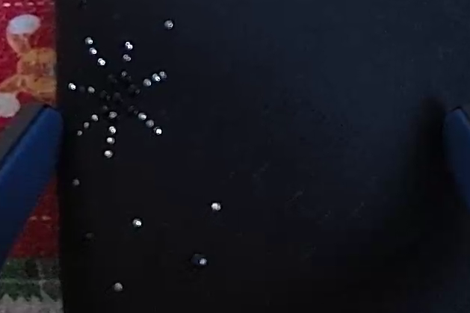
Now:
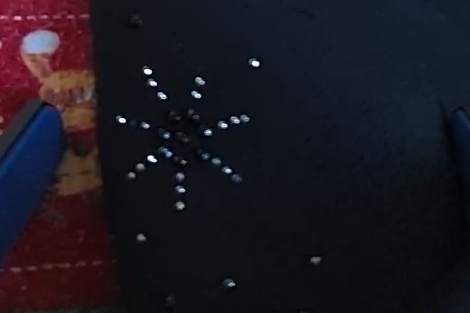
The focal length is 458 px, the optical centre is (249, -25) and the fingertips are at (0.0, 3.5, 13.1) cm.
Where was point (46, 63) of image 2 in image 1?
[26, 42]
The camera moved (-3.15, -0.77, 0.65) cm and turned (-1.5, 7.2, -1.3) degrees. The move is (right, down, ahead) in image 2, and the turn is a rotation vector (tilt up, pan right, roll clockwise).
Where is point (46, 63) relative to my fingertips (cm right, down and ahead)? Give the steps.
Same point in image 1: (26, 42)
Lens distortion: too large to triangulate
Estimated depth ≈ 11.5 cm
Right of the camera ≈ -5.5 cm
Down from the camera ≈ 2.4 cm
From the fingertips = (right, down, depth) − fingertips = (-5.5, 2.4, 11.5) − (0.0, 3.5, 13.1) = (-5.5, -1.1, -1.6) cm
Between the fingers? no
